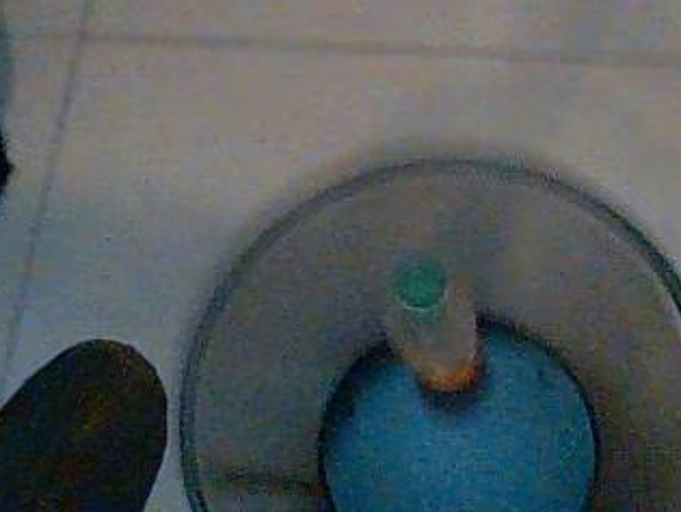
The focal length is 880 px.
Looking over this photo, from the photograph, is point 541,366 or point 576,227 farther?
point 541,366

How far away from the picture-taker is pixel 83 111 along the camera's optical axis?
0.78 meters

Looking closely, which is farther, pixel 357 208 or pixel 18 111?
pixel 18 111

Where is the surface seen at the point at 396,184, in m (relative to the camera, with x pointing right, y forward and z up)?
(0.028, 0.439, 0.035)

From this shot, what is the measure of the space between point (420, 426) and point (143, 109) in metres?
0.36

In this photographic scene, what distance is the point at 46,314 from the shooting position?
0.73 m

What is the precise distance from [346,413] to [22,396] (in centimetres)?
57.8

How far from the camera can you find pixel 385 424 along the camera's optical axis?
0.65m

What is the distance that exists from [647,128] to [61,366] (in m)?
0.65

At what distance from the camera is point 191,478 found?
41.6 cm

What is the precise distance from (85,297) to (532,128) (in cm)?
38.5

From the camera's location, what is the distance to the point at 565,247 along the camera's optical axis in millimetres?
449

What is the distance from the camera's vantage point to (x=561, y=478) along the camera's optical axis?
619mm

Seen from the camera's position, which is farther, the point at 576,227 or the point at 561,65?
the point at 561,65

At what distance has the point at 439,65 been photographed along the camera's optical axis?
722 mm

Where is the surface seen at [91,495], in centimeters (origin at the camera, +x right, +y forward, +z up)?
(-2.3, 8.0, -2.2)

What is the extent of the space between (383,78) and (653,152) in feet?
0.72

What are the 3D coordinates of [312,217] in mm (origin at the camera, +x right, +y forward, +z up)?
(-14, 453, 19)

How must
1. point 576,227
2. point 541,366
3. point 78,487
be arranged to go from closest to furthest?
1. point 78,487
2. point 576,227
3. point 541,366

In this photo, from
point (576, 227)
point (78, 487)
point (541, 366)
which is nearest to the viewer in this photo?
point (78, 487)

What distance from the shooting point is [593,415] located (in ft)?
2.04

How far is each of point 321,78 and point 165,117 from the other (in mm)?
137

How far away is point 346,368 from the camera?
2.105ft
